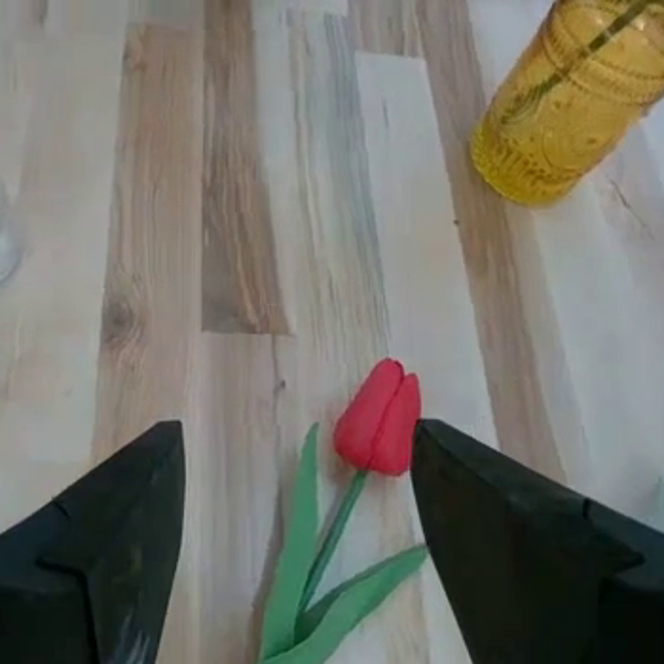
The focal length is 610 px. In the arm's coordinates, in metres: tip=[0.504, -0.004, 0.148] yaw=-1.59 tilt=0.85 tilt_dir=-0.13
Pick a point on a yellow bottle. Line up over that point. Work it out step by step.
Yellow bottle: at (615, 48)
Where the gripper would land: (223, 565)
Error right in the image ≈ 0.148 m
Error up in the image ≈ 0.190 m
Image right, in the arm's axes = (cos(yaw), sin(yaw)) = (cos(-1.59), sin(-1.59)) = (-0.019, -1.000)
Image up, in the arm's axes = (-sin(yaw), cos(yaw)) = (1.000, -0.019)
Move = error right * image right + error up * image up = 0.148 * (-0.019, -1.000) + 0.190 * (1.000, -0.019) = (0.187, -0.152) m
New position = tip + move = (0.504, -0.004) + (0.187, -0.152) = (0.691, -0.156) m
Distance to move = sqrt(0.187^2 + (-0.152)^2) = 0.241 m
Already lined up (within 0.02 m)? 0.241 >= 0.02, so no
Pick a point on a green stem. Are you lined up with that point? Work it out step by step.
Green stem: at (361, 473)
Where the gripper would land: (223, 565)
Error right in the image ≈ 0.056 m
Error up in the image ≈ 0.037 m
Image right, in the arm's axes = (cos(yaw), sin(yaw)) = (cos(-1.59), sin(-1.59)) = (-0.019, -1.000)
Image up, in the arm's axes = (-sin(yaw), cos(yaw)) = (1.000, -0.019)
Move = error right * image right + error up * image up = 0.056 * (-0.019, -1.000) + 0.037 * (1.000, -0.019) = (0.036, -0.057) m
New position = tip + move = (0.504, -0.004) + (0.036, -0.057) = (0.540, -0.061) m
Distance to move = sqrt(0.036^2 + (-0.057)^2) = 0.067 m
Lined up (within 0.02 m)? 0.067 >= 0.02, so no
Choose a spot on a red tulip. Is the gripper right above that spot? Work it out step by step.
Red tulip: at (374, 427)
Where the gripper would land: (223, 565)
Error right in the image ≈ 0.054 m
Error up in the image ≈ 0.047 m
Image right, in the arm's axes = (cos(yaw), sin(yaw)) = (cos(-1.59), sin(-1.59)) = (-0.019, -1.000)
Image up, in the arm's axes = (-sin(yaw), cos(yaw)) = (1.000, -0.019)
Move = error right * image right + error up * image up = 0.054 * (-0.019, -1.000) + 0.047 * (1.000, -0.019) = (0.046, -0.055) m
New position = tip + move = (0.504, -0.004) + (0.046, -0.055) = (0.550, -0.059) m
Distance to move = sqrt(0.046^2 + (-0.055)^2) = 0.072 m
Lined up (within 0.02 m)? 0.072 >= 0.02, so no
